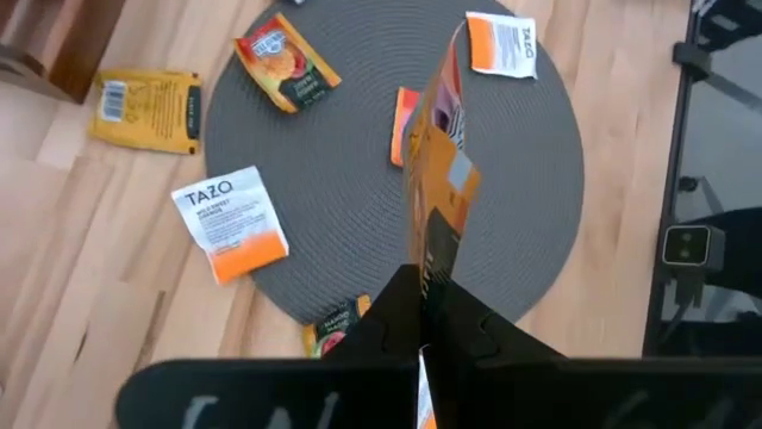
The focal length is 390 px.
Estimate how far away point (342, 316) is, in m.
0.324
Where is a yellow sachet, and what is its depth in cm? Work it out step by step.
Position in the image: (147, 118)
Edges: (142, 148), (149, 71)
Apparent size = √((149 − 142)² + (148 − 71)²) = 77 px
Real size ≈ 6.1 cm
Distance from the camera = focal length × real size ÷ apparent size = 390 × 6.1 ÷ 77 = 30.9 cm
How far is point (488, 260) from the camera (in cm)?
37.3
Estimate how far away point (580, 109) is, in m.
0.424
